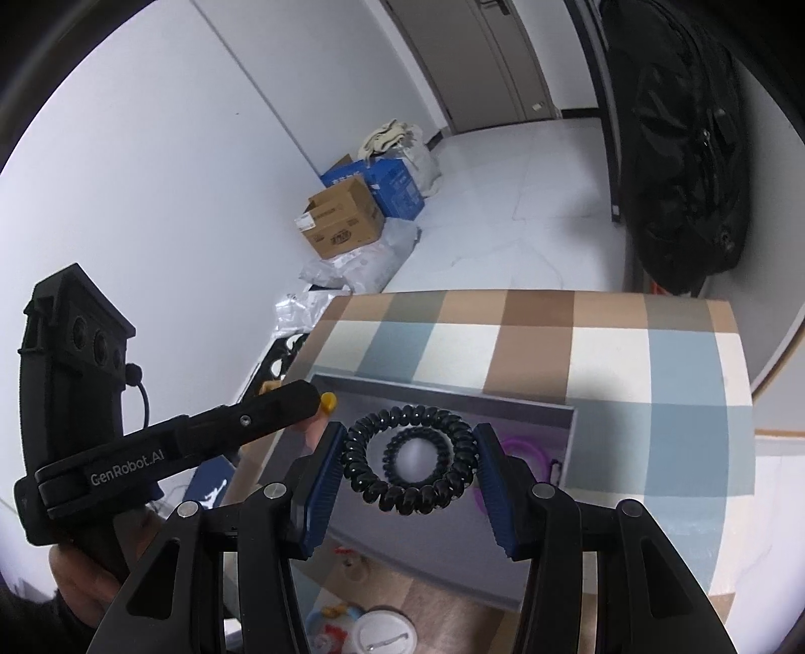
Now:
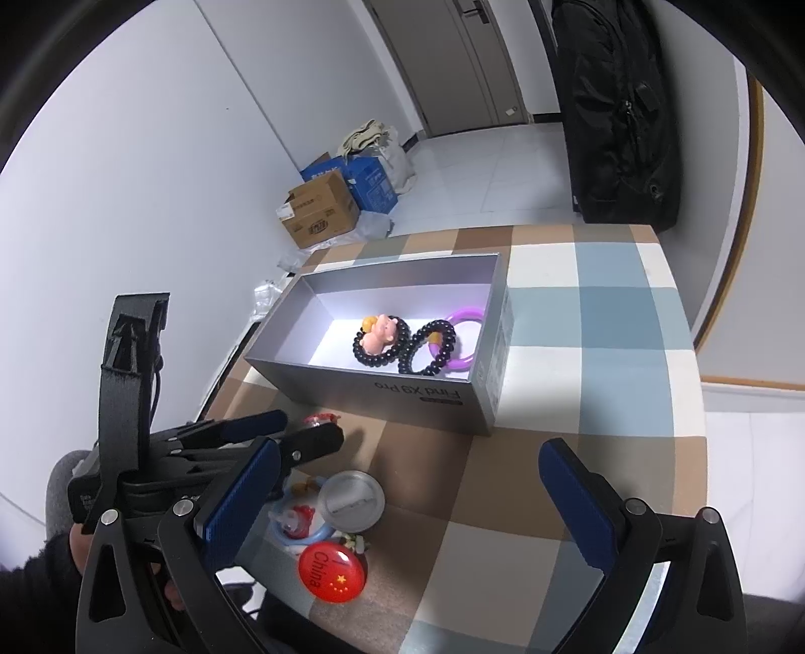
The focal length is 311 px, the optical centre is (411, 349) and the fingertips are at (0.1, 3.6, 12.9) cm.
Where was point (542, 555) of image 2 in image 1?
out of view
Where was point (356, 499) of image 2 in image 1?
[390, 637]
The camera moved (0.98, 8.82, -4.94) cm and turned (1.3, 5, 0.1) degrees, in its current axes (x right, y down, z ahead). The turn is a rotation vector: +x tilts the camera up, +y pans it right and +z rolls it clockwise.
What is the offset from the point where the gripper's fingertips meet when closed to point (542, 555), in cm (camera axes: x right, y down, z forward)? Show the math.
Match in image 1: out of view, so can't triangulate
Estimated depth ≈ 12.2 cm
Right of the camera ≈ 6.7 cm
Down from the camera ≈ 10.5 cm
From the fingertips = (right, down, depth) − fingertips = (6.7, 10.5, 12.2) − (0.1, 3.6, 12.9) = (6.6, 6.9, -0.7) cm
Between the fingers? no
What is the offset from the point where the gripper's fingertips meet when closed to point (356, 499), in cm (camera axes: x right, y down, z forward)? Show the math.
Match in image 1: (390, 637)
Lens distortion: too large to triangulate
Estimated depth ≈ 17.3 cm
Right of the camera ≈ -3.3 cm
Down from the camera ≈ 9.2 cm
From the fingertips = (right, down, depth) − fingertips = (-3.3, 9.2, 17.3) − (0.1, 3.6, 12.9) = (-3.4, 5.6, 4.4) cm
Between the fingers? no
